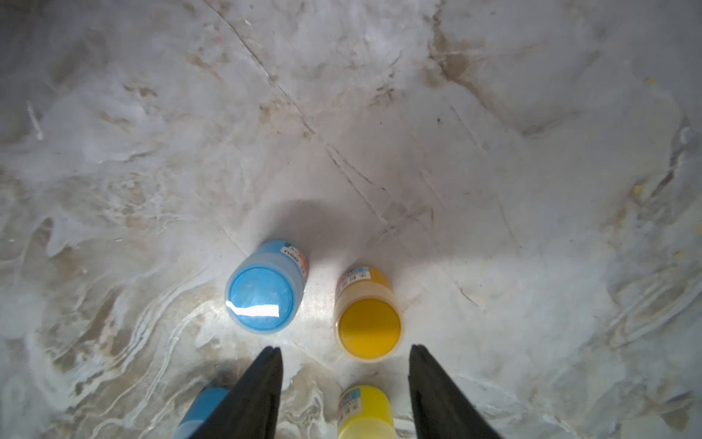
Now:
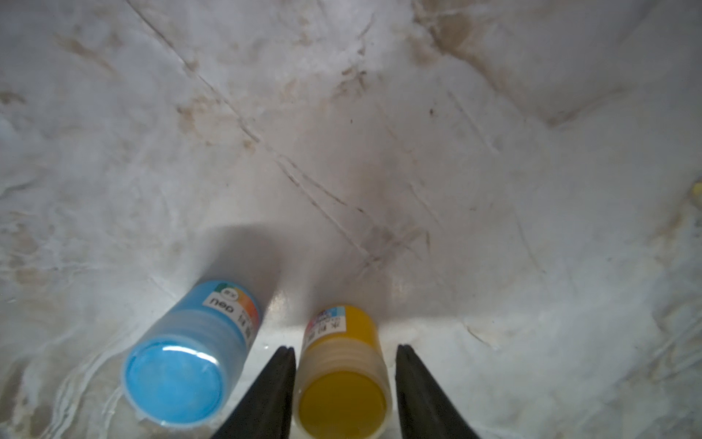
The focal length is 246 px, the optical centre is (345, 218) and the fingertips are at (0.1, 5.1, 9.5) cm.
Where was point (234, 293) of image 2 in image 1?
[296, 250]
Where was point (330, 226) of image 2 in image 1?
[360, 200]
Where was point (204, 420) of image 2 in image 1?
[276, 329]
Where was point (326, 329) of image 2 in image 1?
[356, 277]
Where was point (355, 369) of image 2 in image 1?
[380, 298]
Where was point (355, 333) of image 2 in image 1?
[377, 280]
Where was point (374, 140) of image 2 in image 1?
[396, 137]
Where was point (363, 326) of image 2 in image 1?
[382, 276]
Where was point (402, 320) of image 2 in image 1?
[410, 278]
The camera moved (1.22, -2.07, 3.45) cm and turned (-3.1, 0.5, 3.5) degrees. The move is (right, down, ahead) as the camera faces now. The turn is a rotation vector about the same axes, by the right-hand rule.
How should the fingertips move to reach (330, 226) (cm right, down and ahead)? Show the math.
Same point in image 1: (360, 200)
Lens distortion: small
With the camera's turn undone = (360, 200) rotated by (3.1, -0.5, -3.5) degrees = (356, 186)
Parallax in y = 186 - 226 = -40 px
Pixels from centre = 186 - 218 = -32 px
Depth = (focal length * move down - pixels from centre * move ahead) / parallax = (246 * (-2.07) - (-32) * 3.45) / (-40) = (-509.22 - (-110.4)) / (-40) = -398.82 / (-40) = 10.0 cm
Right of the camera = (x - centre x) * depth / focal length = (330 - 345) * 10.0 / 246 = -0.6 cm
Down from the camera = (y - centre y) * depth / focal length = (226 - 218) * 10.0 / 246 = 0.3 cm
Offset = (right, down, depth) - fingertips = (-0.6, 0.3, 10.0) - (0.1, 5.1, 9.5) = (-0.7, -4.8, 0.5) cm
Between the fingers? no
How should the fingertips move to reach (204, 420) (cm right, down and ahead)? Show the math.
Same point in image 1: (276, 329)
Lens distortion: small
With the camera's turn undone = (276, 329) rotated by (3.1, -0.5, -3.5) degrees = (282, 318)
Parallax in y = 318 - 420 = -102 px
Pixels from centre = 318 - 218 = 100 px
Depth = (focal length * move down - pixels from centre * move ahead) / parallax = (246 * (-2.07) - 100 * 3.45) / (-102) = (-509.22 - 345) / (-102) = -854.22 / (-102) = 8.4 cm
Right of the camera ~ -4.8 cm
Down from the camera ~ 6.4 cm
Offset = (right, down, depth) - fingertips = (-4.8, 6.4, 8.4) - (0.1, 5.1, 9.5) = (-4.9, 1.3, -1.1) cm
Between the fingers? maybe
